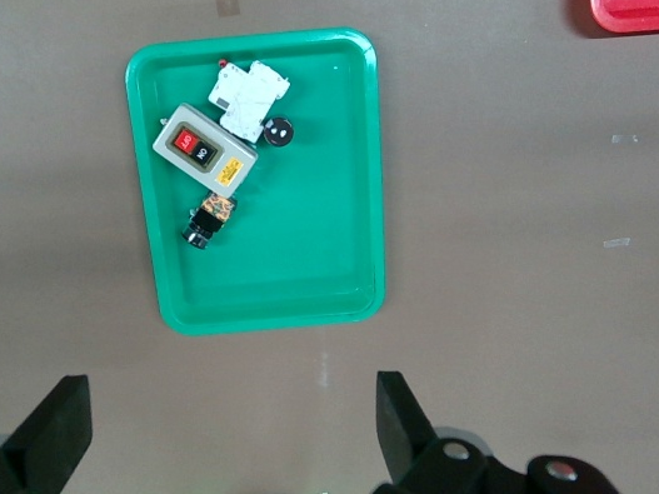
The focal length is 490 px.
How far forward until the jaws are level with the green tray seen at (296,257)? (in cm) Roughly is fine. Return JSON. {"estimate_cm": 42}
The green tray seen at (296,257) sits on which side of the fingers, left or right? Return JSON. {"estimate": "right"}
